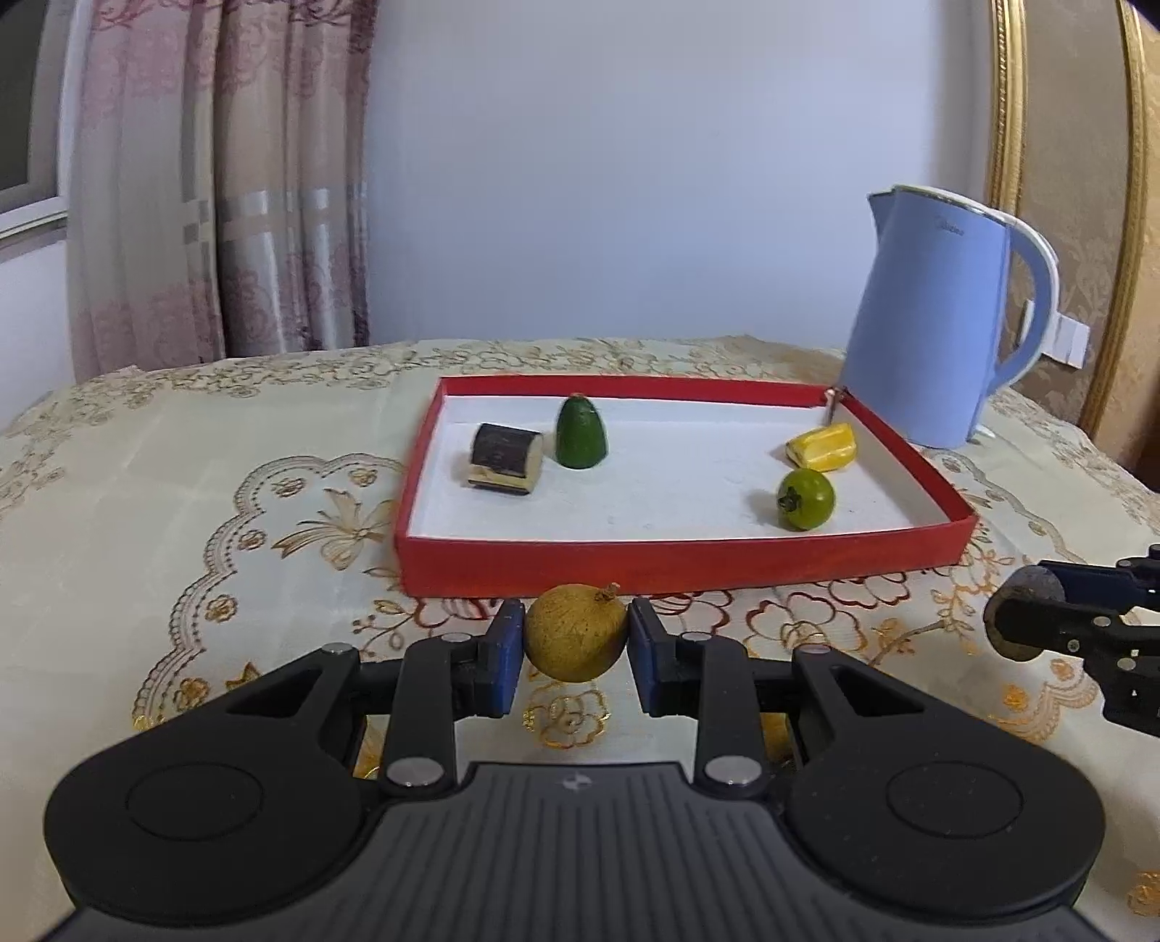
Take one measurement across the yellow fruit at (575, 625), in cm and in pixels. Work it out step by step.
Physical size ≈ 2.6 cm
Edges: (575, 584), (575, 682)
Apparent size = 682 - 584 = 98 px
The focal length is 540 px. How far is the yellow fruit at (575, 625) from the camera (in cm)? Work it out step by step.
Distance = focal length × physical size / apparent size = 540 × 2.6 / 98 = 14.3 cm
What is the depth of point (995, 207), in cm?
62.9
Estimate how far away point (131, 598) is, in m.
0.200
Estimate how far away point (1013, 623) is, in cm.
14.7
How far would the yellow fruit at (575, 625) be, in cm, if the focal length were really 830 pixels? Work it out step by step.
Distance = focal length × physical size / apparent size = 830 × 2.6 / 98 = 22.0 cm
